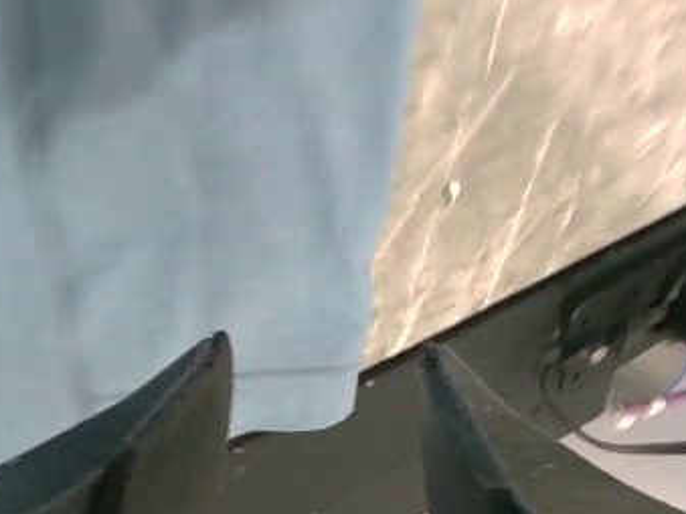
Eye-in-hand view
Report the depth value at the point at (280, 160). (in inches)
about 10.7 in
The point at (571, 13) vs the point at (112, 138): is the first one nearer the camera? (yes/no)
no
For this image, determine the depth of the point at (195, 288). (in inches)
about 10.9 in
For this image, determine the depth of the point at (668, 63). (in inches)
about 14.3 in
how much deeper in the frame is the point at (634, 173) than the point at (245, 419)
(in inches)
about 2.9 in
